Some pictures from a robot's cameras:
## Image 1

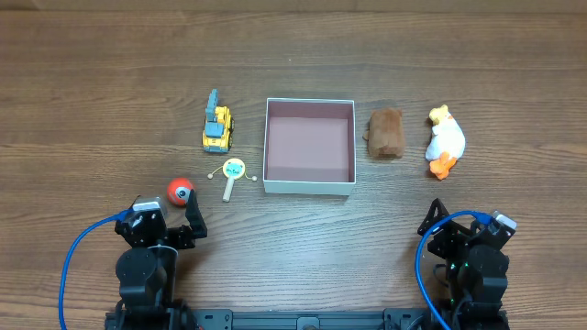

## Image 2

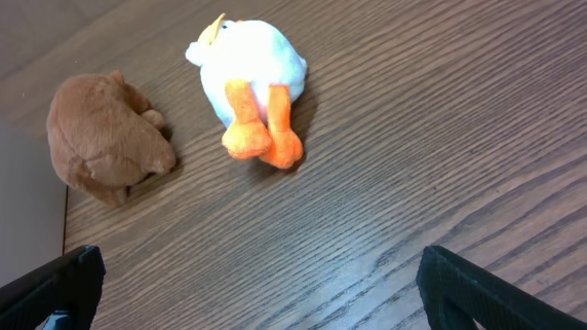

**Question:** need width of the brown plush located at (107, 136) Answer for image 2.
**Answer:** I'd put it at 4.0 in.

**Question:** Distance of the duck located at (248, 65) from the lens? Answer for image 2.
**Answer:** The duck located at (248, 65) sits about 8.9 in away.

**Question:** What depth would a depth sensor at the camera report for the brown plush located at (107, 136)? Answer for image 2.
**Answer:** Roughly 9.6 in.

